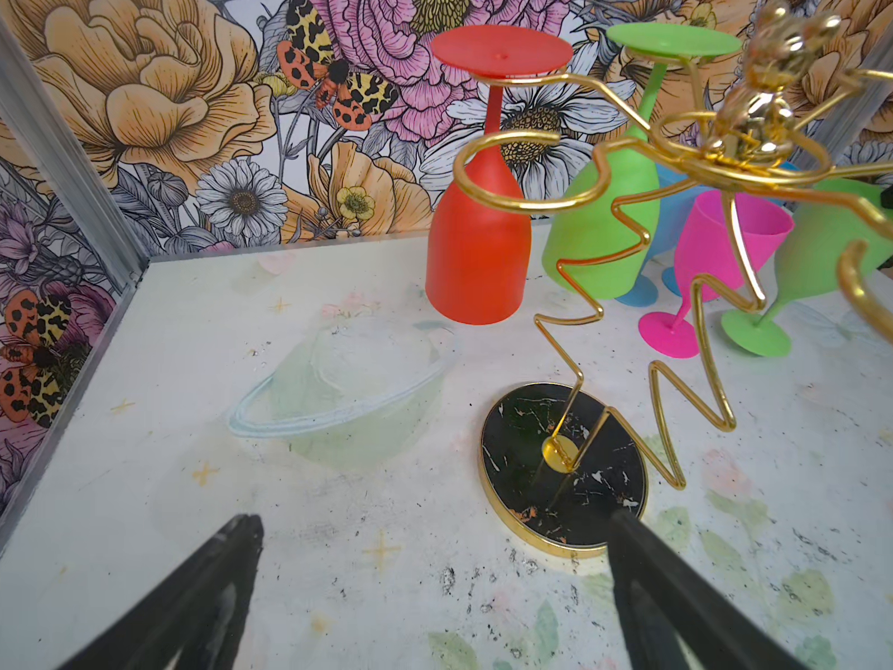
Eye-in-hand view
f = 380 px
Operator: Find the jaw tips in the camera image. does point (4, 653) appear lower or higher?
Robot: lower
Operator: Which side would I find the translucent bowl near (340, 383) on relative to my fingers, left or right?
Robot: left
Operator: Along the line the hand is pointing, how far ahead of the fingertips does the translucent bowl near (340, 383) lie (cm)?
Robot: 29.6 cm
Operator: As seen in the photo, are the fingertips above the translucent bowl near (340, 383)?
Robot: no
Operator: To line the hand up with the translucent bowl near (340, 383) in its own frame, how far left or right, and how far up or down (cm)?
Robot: left: 10.3 cm; down: 16.4 cm
